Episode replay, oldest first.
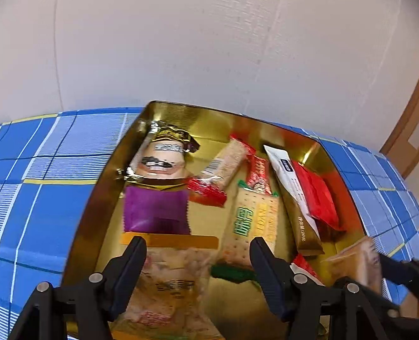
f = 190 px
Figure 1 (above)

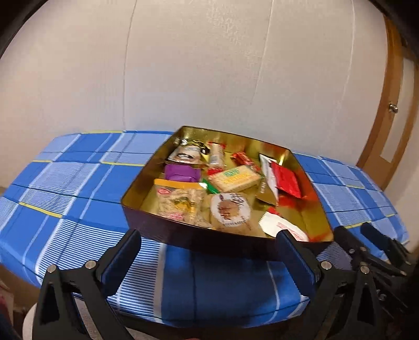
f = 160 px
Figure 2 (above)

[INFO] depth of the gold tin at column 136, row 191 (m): 0.192
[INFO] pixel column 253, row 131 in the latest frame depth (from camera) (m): 0.496
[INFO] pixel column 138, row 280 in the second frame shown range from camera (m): 0.132
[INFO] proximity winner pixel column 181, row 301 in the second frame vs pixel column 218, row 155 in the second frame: pixel column 181, row 301 in the second frame
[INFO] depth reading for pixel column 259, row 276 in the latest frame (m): 0.157
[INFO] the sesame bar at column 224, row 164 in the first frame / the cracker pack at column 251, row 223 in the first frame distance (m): 0.077
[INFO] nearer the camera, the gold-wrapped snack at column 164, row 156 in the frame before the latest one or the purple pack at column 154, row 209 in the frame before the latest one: purple pack
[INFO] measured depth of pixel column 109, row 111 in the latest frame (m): 0.397
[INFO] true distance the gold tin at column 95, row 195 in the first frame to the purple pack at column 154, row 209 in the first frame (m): 0.053
